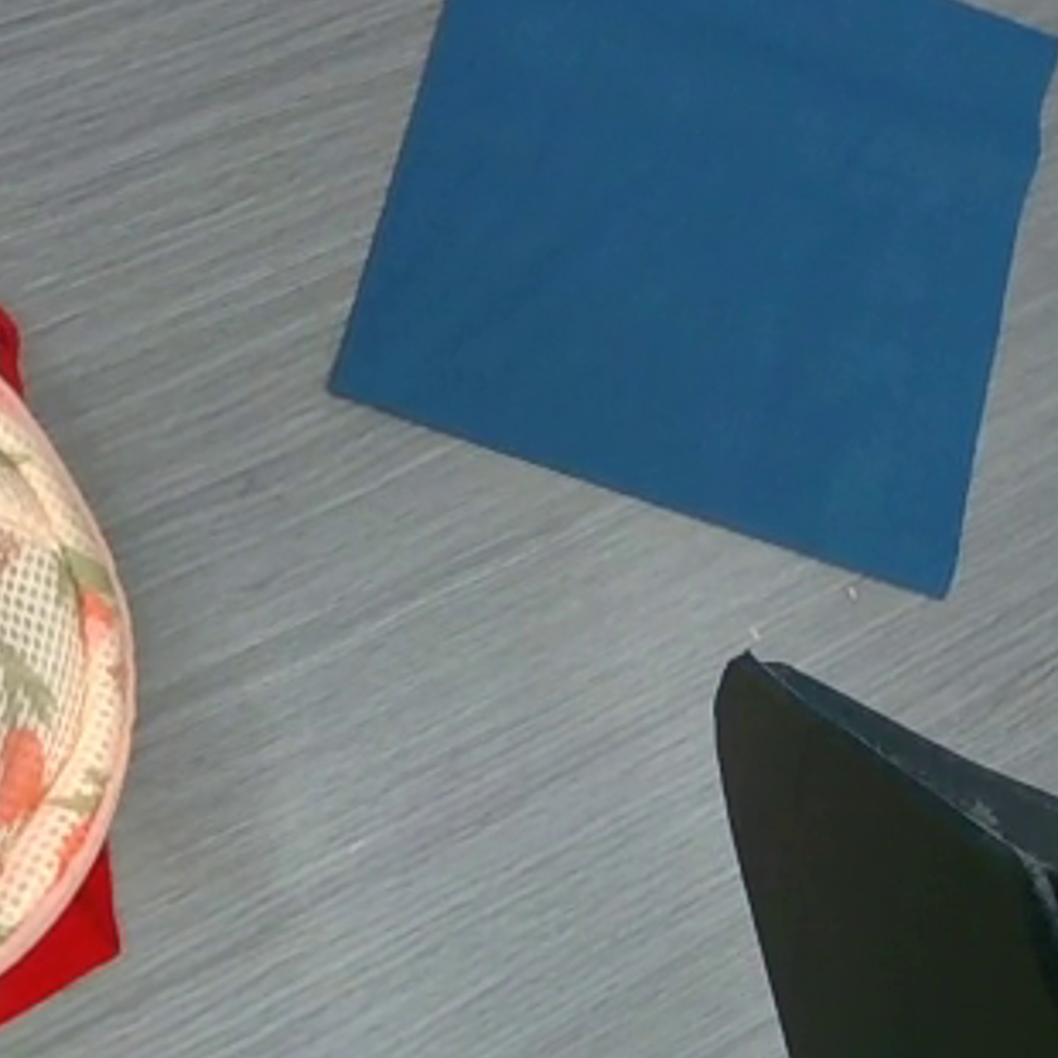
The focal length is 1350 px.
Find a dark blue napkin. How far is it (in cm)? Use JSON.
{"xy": [687, 264], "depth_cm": 41.1}
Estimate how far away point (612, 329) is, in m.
0.40
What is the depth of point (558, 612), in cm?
38.5
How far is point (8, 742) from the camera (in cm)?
30.2
